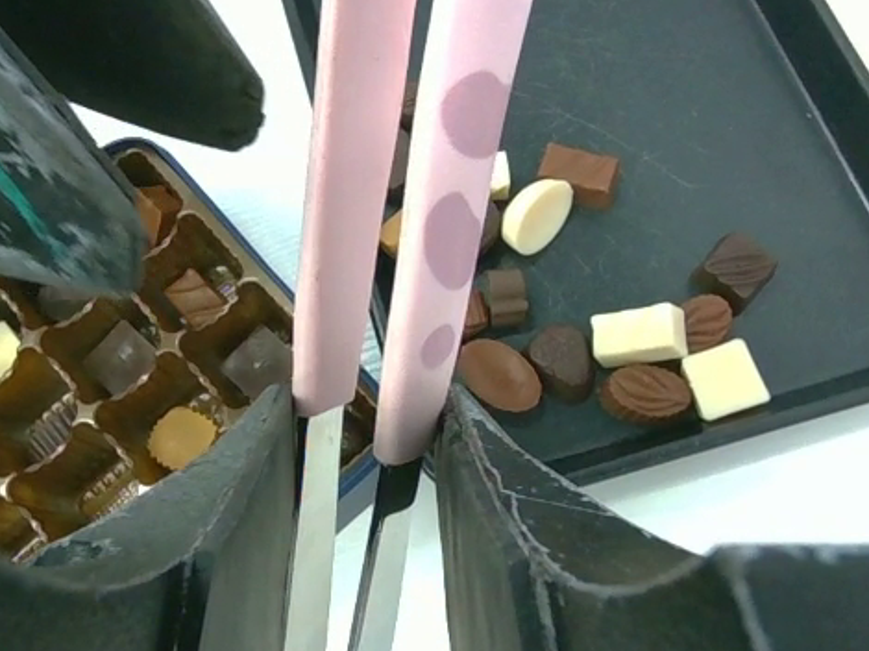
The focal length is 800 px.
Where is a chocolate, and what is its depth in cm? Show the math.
Location: (733, 274)
Opposite edges: (710, 250), (758, 291)
Span in the image = sqrt((758 - 710)^2 + (291 - 250)^2) = 63 px
Actual span: about 2.5 cm
Depth = focal length * actual span / span in the image = 800 * 2.5 / 63 = 31.7 cm
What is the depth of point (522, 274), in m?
0.338
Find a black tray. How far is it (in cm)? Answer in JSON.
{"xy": [690, 67], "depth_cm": 38.8}
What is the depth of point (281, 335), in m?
0.341
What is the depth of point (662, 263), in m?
0.355
